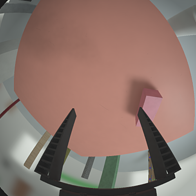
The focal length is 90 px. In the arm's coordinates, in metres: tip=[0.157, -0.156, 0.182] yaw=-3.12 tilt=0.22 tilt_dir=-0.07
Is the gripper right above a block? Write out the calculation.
Block: at (149, 103)
Where the gripper would land: (116, 82)
Error right in the picture ≈ 0.087 m
Error up in the picture ≈ -0.029 m
Picture right, in the arm's axes = (cos(yaw), sin(yaw)) = (cos(-3.12), sin(-3.12)) = (-1.000, -0.022)
Picture up, in the arm's axes = (-sin(yaw), cos(yaw)) = (0.022, -1.000)
Move = error right * picture right + error up * picture up = 0.087 * (-1.000, -0.022) + (-0.029) * (0.022, -1.000) = (-0.088, 0.027) m
New position = tip + move = (0.157, -0.156) + (-0.088, 0.027) = (0.069, -0.129) m
Distance to move = sqrt((-0.088)^2 + 0.027^2) = 0.092 m
Lined up (within 0.02 m)? 0.092 >= 0.02, so no
